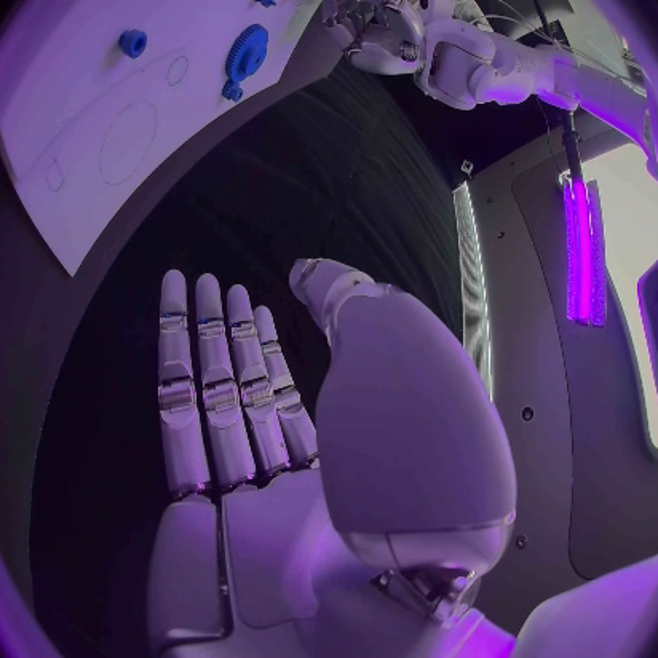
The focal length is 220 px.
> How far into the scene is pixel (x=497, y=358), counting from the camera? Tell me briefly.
Its depth is about 1.43 metres.
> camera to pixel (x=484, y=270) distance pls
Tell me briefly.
It's roughly 1.80 metres from the lens.
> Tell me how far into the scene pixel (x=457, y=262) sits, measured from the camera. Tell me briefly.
Pixel (x=457, y=262) sits about 2.04 metres away.
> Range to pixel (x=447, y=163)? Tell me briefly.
Depth: 2.32 metres.
